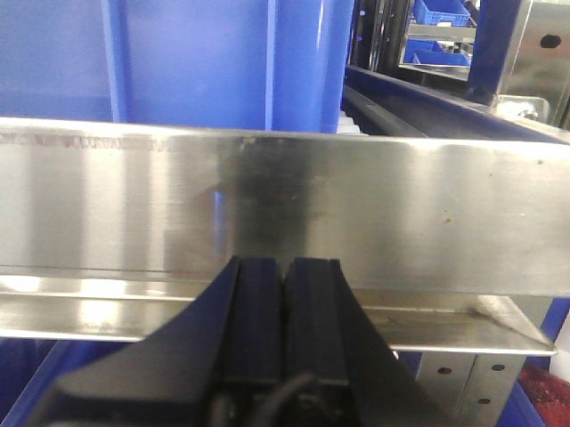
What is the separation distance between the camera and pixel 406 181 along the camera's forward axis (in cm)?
16.2

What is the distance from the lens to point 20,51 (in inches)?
7.47

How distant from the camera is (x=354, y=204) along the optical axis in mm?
151

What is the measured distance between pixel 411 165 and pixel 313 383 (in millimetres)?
111

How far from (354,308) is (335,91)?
0.378 ft

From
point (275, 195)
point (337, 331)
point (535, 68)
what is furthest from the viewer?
point (535, 68)

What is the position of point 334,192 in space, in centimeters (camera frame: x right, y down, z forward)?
(2.0, 0.0, 14.7)

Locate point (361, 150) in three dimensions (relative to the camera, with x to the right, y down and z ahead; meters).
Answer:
(0.030, -0.015, 0.154)

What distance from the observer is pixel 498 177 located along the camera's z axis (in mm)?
170

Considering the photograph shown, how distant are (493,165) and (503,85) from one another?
13.6cm

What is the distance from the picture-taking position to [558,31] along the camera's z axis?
241 millimetres

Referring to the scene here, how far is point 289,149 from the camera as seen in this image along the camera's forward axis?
0.146 m

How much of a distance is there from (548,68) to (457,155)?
14.6cm

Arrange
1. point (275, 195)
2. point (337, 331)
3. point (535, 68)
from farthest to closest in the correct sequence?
point (535, 68) > point (275, 195) > point (337, 331)

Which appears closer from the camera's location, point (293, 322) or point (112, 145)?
point (293, 322)

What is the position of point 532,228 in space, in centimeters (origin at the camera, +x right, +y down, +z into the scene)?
(10.3, 1.4, 17.8)

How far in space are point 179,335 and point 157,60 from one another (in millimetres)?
128

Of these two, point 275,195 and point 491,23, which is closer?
point 275,195

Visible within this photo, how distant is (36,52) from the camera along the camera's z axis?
181 millimetres

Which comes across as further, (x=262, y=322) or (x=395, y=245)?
(x=395, y=245)

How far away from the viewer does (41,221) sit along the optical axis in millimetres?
173

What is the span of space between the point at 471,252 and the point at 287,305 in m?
0.116

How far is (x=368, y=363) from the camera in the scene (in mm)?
72
